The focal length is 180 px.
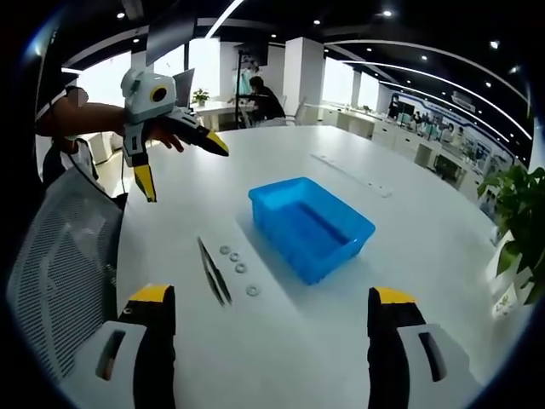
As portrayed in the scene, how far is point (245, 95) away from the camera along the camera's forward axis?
1746 millimetres

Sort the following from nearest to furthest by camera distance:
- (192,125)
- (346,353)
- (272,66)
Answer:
(346,353), (192,125), (272,66)

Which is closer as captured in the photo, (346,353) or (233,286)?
(346,353)

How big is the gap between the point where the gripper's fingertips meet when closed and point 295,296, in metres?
0.087

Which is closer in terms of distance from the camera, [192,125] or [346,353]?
[346,353]

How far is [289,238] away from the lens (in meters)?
0.214

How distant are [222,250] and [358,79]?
19.347 ft

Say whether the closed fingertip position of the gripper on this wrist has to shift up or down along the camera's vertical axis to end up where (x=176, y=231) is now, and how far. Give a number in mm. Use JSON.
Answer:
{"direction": "up", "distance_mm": 23}

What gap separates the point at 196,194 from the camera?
36.1 centimetres

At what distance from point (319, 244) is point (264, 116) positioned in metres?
2.301

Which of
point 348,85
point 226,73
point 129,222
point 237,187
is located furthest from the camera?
point 348,85

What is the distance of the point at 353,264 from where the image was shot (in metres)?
0.238

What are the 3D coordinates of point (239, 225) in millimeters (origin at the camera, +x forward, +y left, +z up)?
(294, 58, -28)

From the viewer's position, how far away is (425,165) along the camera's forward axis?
187.7 cm

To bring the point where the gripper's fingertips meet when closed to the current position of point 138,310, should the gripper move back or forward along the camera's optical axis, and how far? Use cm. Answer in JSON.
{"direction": "back", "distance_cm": 6.4}

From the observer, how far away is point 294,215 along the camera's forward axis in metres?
0.319

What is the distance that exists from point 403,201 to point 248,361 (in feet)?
1.598

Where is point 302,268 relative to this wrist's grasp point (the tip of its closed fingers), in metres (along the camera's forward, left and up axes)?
(0.082, -0.030, -0.011)

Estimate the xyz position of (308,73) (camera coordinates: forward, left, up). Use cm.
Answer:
(337.0, -81.4, 321.5)

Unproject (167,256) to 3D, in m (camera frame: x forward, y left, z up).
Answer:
(0.226, 0.158, -0.072)

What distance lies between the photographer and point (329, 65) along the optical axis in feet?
11.398

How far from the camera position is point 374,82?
156.79 inches

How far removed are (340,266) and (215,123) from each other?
2.834 meters

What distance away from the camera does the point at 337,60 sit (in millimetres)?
3433

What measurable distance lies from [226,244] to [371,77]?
6.308 meters

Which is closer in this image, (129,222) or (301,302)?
(301,302)

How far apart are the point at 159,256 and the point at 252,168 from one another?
12.92 inches
